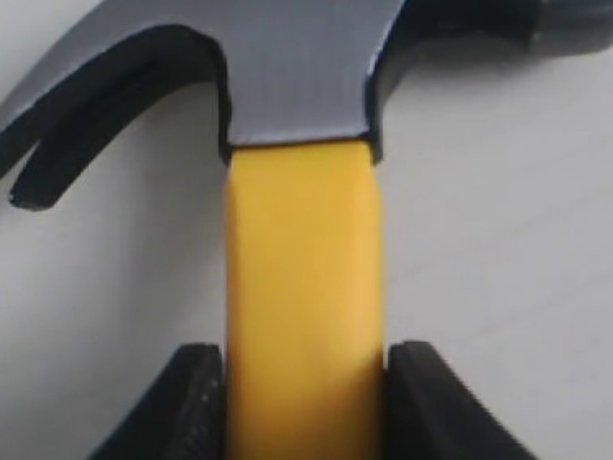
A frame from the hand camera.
the spot at (87, 183) ↔ the spot at (505, 114) distance (millimetres): 86
closer to camera (the spot at (362, 219) vs the spot at (505, 114)): spot at (362, 219)
depth margin the spot at (87, 183) over the spot at (345, 120) (millimetres): 57
Distance (the spot at (345, 120), the spot at (324, 179)) (millimetres): 9
